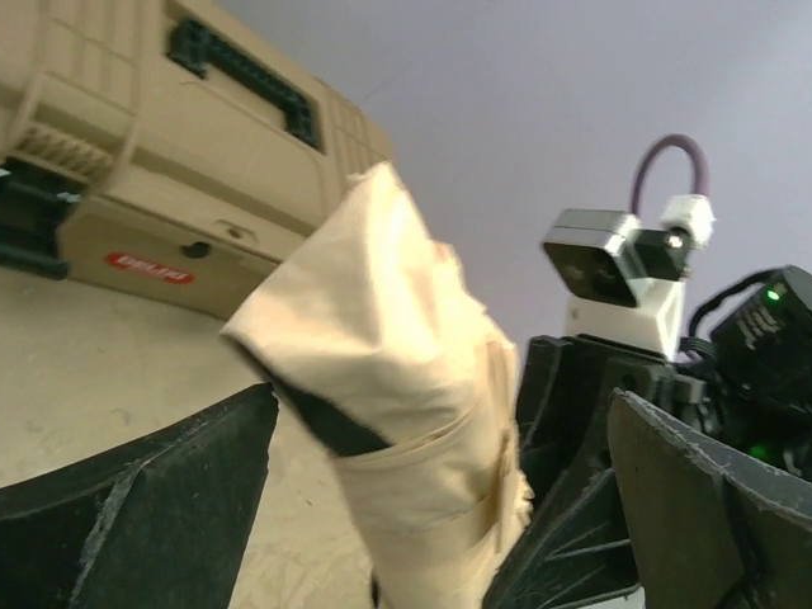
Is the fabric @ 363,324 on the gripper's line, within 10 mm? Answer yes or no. No
